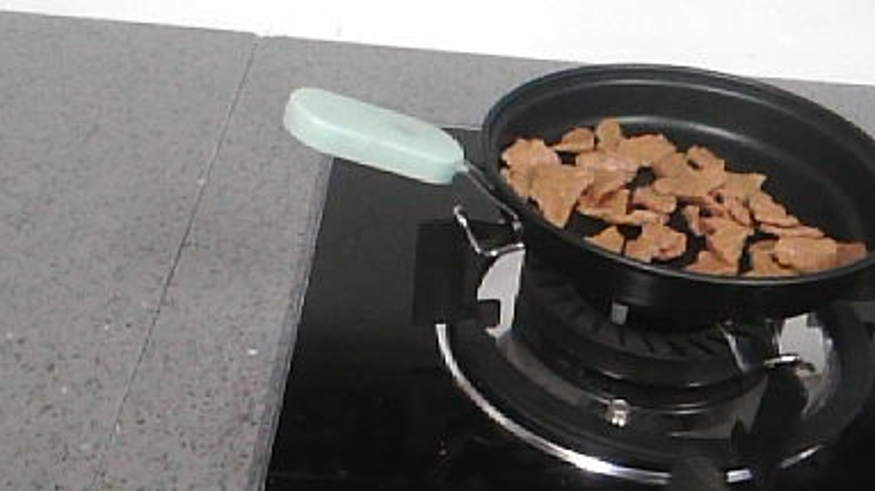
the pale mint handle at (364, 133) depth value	37.1 centimetres
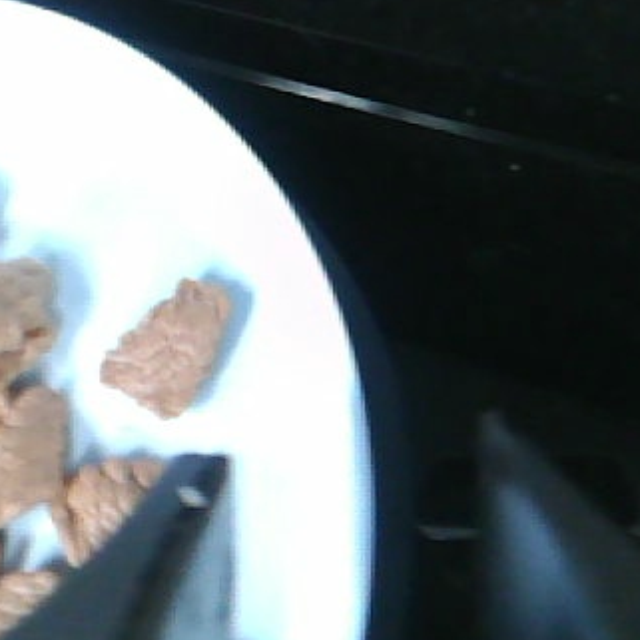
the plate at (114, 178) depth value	18.0 centimetres
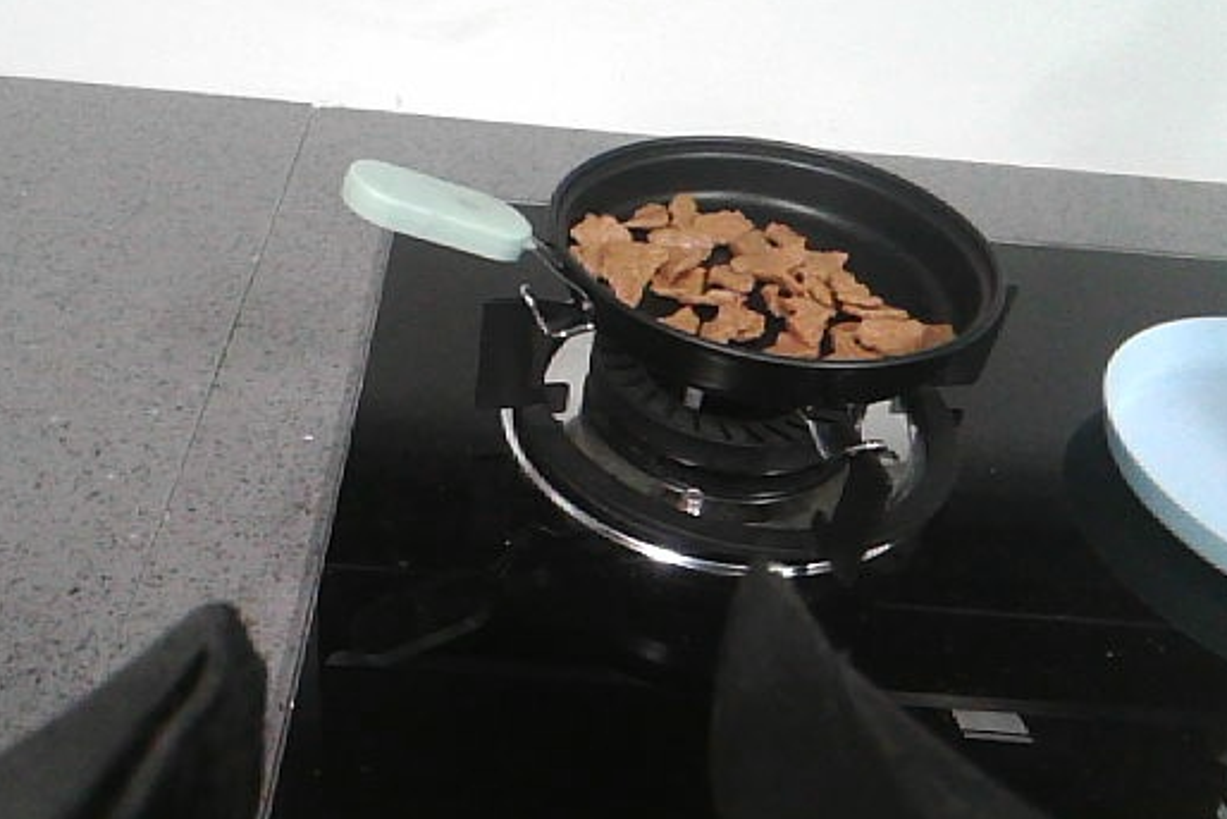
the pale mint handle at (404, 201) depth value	36.6 centimetres
